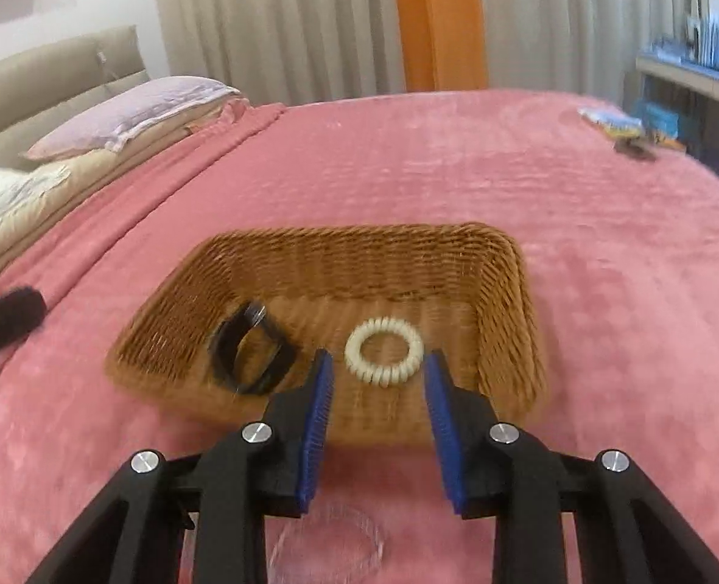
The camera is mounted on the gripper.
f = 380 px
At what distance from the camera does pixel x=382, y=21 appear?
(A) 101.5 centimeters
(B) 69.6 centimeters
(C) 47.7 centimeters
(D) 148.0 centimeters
(D) 148.0 centimeters
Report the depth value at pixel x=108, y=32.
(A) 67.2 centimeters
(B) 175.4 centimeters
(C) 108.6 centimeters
(C) 108.6 centimeters
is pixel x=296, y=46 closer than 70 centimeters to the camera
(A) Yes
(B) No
(B) No
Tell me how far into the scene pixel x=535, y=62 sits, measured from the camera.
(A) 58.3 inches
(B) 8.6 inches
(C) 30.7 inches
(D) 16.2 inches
(A) 58.3 inches
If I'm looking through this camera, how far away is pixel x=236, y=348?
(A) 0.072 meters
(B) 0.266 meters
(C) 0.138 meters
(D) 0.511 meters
(B) 0.266 meters
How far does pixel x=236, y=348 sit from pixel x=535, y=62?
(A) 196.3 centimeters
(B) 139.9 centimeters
(A) 196.3 centimeters
